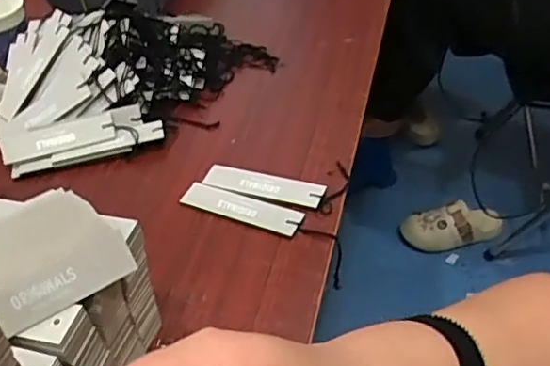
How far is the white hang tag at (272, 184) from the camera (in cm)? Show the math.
Opposite edges: (205, 175), (323, 198)
Actual size ≈ 12.0 cm
Size in the image = √((323 − 205)² + (198 − 175)²) = 120 px
Focal length ≈ 590 px
Distance from the camera = focal length × actual size / size in the image = 590 × 12.0 / 120 = 59.0 cm
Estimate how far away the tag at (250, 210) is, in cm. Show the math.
Opposite edges: (185, 191), (299, 226)
Actual size ≈ 12.0 cm
Size in the image = √((299 − 185)² + (226 − 191)²) = 119 px
Distance from the camera = focal length × actual size / size in the image = 590 × 12.0 / 119 = 59.5 cm
